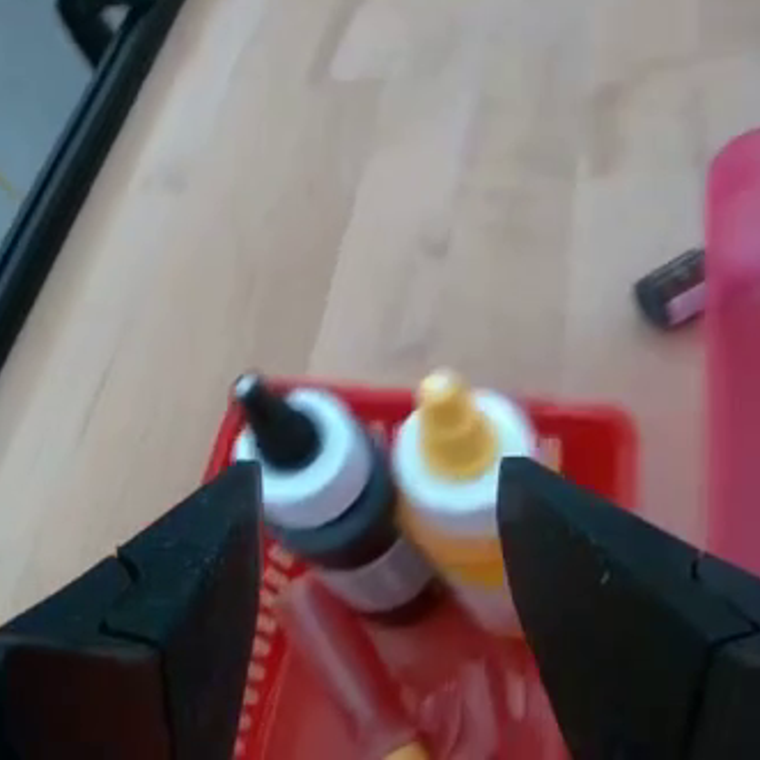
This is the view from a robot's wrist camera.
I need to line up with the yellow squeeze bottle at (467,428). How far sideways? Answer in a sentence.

Seen from the wrist camera, the yellow squeeze bottle at (467,428) is offset from the fingertips by 0.7 inches to the right.

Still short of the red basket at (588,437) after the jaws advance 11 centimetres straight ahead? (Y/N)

N

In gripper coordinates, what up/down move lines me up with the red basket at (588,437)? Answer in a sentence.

In the gripper frame, the vertical correction needed to align with the red basket at (588,437) is 1.1 inches down.

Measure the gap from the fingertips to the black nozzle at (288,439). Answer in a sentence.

The straight-line distance between the gripper tips and the black nozzle at (288,439) is 1.6 inches.

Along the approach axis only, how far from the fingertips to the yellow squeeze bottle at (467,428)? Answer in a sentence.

For the fingertips to be even with the yellow squeeze bottle at (467,428), the arm must advance 0.9 inches.

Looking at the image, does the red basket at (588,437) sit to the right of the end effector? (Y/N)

Y

